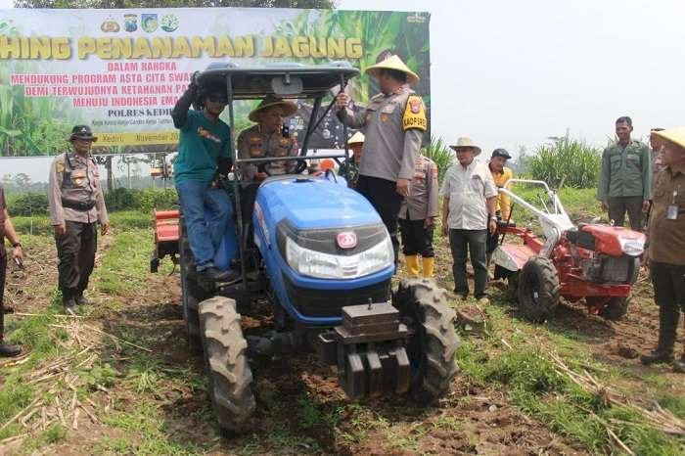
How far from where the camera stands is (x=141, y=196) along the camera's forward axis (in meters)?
14.8

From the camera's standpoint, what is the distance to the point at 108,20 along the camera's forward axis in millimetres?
13250

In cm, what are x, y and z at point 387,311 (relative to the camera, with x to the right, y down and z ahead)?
(25, 47, 368)

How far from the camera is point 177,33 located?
44.2 ft

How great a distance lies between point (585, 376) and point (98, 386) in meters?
3.42

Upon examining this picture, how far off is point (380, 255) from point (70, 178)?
12.9 ft

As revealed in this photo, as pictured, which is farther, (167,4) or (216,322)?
(167,4)

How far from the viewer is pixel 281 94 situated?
4758 millimetres

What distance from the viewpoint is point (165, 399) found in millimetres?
4539

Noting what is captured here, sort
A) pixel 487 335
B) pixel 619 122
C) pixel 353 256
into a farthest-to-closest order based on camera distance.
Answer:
pixel 619 122
pixel 487 335
pixel 353 256

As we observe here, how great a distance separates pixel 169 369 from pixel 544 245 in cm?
412

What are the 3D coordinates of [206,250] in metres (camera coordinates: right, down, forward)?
(-0.99, 0.16, 4.79)

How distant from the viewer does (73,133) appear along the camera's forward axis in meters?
6.55

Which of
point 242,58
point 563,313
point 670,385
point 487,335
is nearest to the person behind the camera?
point 670,385

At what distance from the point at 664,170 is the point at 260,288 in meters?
3.39

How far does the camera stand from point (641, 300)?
24.2 feet

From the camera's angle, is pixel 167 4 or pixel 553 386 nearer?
pixel 553 386

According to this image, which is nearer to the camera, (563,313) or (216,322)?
(216,322)

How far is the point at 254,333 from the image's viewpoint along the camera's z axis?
536cm

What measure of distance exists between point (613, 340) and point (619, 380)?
132cm

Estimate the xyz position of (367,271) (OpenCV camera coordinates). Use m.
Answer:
(0.15, 0.26, 3.86)

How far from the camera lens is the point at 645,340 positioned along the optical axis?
601 cm

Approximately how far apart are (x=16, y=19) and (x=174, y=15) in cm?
307
